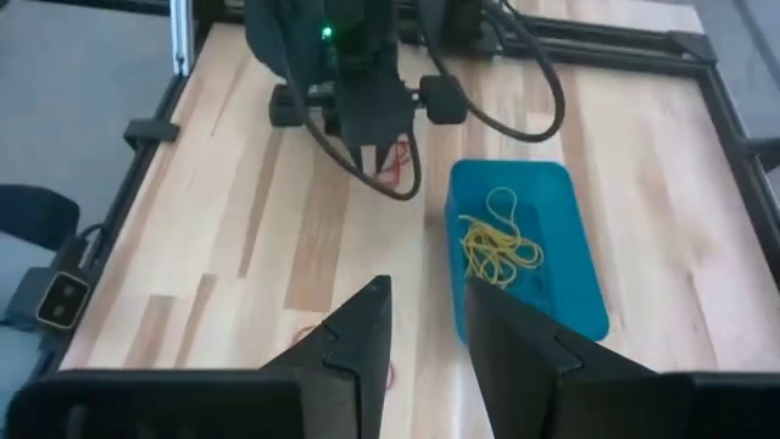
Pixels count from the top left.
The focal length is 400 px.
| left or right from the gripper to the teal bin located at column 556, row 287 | right |
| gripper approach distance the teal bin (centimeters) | 27.1 |
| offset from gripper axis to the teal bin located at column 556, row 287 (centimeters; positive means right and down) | [16.1, 15.4] |
